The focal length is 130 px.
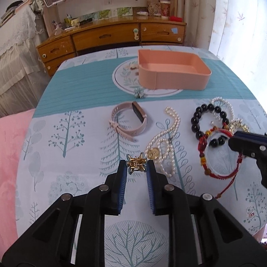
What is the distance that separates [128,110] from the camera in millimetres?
242

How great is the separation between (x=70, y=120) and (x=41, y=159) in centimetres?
10.4

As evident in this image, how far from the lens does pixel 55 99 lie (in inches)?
11.15

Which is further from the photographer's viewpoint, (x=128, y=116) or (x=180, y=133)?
(x=128, y=116)

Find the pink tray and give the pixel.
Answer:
(173, 69)

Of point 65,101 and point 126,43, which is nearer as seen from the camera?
point 65,101

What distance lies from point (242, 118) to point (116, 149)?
0.29 m

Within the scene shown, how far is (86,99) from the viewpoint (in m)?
0.27

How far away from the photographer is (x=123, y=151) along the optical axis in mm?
198

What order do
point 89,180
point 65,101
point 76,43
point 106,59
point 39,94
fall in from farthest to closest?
point 39,94
point 76,43
point 106,59
point 65,101
point 89,180

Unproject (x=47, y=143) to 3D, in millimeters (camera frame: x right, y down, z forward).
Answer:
(-174, 21, 215)

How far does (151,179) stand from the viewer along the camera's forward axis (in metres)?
0.09

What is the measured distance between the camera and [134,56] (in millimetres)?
371

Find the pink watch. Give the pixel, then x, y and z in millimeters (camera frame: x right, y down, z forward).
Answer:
(128, 121), at (-8, -22, 228)

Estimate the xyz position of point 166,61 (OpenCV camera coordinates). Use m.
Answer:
(0.097, -0.214, 0.326)

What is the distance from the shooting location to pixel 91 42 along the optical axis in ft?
2.35

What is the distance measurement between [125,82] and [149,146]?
183mm

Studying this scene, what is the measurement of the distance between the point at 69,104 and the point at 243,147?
328mm

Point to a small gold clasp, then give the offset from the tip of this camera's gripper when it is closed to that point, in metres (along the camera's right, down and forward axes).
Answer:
(136, 162), offset (0.000, -0.001, -0.006)

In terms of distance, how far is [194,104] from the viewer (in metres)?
0.24
